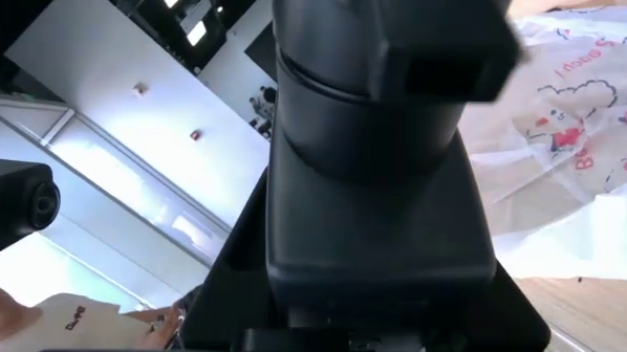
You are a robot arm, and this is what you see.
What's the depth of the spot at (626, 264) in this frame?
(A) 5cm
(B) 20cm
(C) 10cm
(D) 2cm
B
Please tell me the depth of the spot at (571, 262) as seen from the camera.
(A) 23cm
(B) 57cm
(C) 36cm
A
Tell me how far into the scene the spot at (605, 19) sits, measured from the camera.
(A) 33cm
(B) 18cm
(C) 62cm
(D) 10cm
A
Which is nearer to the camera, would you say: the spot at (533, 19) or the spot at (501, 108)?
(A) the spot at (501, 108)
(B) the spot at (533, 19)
B
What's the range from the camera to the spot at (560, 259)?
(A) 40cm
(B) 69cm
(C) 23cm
C
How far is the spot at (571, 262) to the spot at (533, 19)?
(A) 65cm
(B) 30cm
B
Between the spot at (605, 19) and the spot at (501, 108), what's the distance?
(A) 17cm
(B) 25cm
A
